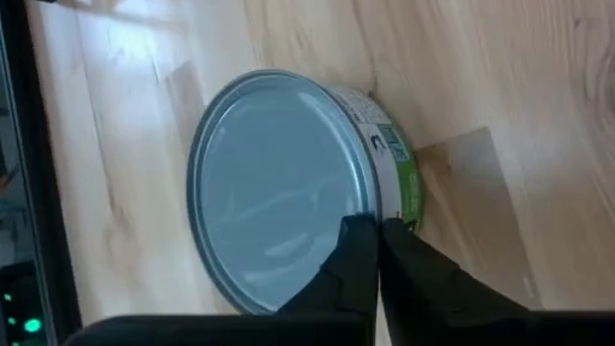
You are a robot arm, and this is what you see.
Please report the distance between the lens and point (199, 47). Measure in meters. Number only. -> 0.191
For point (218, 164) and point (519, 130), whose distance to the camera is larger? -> point (218, 164)
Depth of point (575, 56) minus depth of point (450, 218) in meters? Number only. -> -0.024
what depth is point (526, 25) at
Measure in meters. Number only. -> 0.099
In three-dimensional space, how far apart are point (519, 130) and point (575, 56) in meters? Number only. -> 0.023
